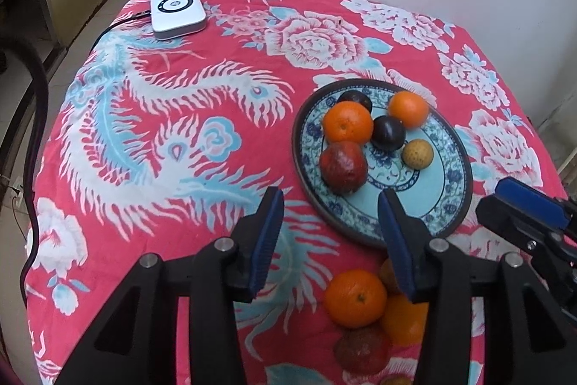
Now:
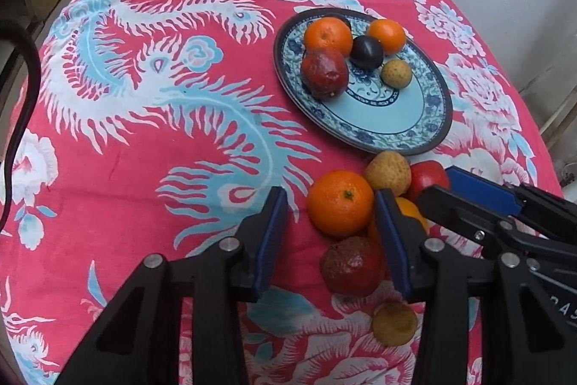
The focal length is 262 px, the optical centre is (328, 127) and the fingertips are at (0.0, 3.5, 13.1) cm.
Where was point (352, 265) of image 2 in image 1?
[361, 355]
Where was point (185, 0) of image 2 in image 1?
[200, 72]
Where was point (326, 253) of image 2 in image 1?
[339, 341]
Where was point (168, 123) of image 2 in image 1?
[190, 217]
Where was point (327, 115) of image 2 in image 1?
[346, 208]
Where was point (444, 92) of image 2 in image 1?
[466, 166]
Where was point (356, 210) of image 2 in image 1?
[368, 309]
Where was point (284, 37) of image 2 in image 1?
[302, 122]
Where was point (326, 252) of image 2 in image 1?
[339, 340]
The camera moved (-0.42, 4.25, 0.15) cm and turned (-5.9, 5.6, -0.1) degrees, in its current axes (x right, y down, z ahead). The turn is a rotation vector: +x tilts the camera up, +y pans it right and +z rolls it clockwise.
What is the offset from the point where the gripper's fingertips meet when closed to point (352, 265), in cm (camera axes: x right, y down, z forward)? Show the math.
Match in image 1: (361, 355)
Lens distortion: too large to triangulate
Depth ≈ 10.2 cm
Right of the camera ≈ 1.0 cm
Down from the camera ≈ 6.0 cm
Offset = (right, down, depth) - fingertips = (1.0, 6.0, 10.2) - (0.0, 3.5, 13.1) = (1.0, 2.5, -2.9) cm
Would closing now pinch that exact spot? maybe
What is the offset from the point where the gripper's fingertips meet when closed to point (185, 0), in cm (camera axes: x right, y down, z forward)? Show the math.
Match in image 1: (200, 72)
Lens distortion: too large to triangulate
Depth ≈ 18.3 cm
Right of the camera ≈ -12.4 cm
Down from the camera ≈ -11.0 cm
Offset = (right, down, depth) - fingertips = (-12.4, -11.0, 18.3) - (0.0, 3.5, 13.1) = (-12.4, -14.5, 5.2) cm
Would closing now pinch that exact spot? no
